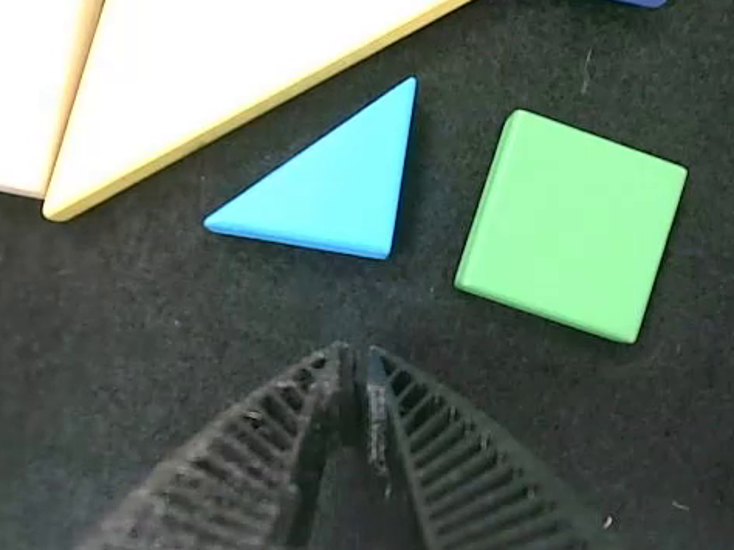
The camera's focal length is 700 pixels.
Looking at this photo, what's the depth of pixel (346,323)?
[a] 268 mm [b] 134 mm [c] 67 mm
b

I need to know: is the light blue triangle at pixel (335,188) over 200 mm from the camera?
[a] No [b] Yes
a

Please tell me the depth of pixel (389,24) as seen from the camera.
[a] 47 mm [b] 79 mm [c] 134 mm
c

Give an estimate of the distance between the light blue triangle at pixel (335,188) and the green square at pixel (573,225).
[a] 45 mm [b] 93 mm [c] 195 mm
a

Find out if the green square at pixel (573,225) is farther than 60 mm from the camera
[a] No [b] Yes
b

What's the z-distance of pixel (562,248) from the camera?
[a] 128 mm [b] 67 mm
a

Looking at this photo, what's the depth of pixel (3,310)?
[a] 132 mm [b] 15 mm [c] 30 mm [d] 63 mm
a

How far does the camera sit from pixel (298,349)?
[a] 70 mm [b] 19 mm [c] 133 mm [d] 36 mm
c

